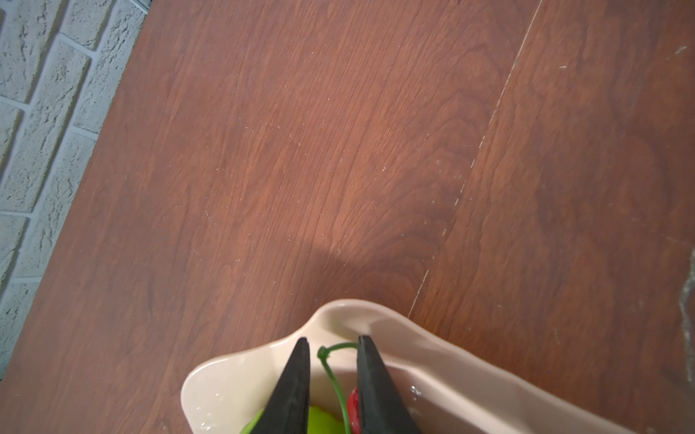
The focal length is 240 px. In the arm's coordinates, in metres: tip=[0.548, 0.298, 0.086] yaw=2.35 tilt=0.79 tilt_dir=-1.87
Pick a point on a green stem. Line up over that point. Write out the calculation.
Green stem: pixel (324, 351)
Spot straight below the gripper: (341, 343)
Offset right in the image ≈ -0.009 m
Offset up in the image ≈ -0.005 m
Image right, in the arm's axes = (cos(yaw), sin(yaw)) = (cos(2.35), sin(2.35)) = (-0.703, 0.711)
Image up, in the arm's axes = (-sin(yaw), cos(yaw)) = (-0.711, -0.703)
Move = offset right · image right + offset up · image up = -0.009 · (-0.703, 0.711) + (-0.005) · (-0.711, -0.703) = (0.010, -0.003) m
New position = tip + move = (0.548, 0.298) + (0.010, -0.003) = (0.558, 0.295) m
Distance to move = √(0.010² + (-0.003)²) = 0.010 m
Lined up before the move (within 0.02 m)? 0.010 < 0.02, so yes
